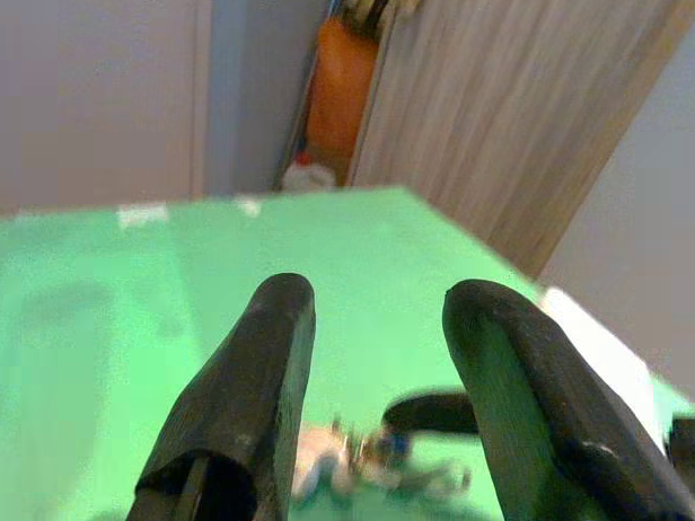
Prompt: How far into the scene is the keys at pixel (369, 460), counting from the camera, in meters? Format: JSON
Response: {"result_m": 0.248}

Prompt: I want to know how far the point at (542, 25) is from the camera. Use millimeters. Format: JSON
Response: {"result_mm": 782}

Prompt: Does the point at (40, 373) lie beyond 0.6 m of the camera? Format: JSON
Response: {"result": false}

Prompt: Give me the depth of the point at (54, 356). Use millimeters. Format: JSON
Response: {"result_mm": 272}

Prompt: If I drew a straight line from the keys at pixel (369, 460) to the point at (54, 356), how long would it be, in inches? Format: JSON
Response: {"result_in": 7.6}

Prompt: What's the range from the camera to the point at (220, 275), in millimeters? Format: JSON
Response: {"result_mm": 377}

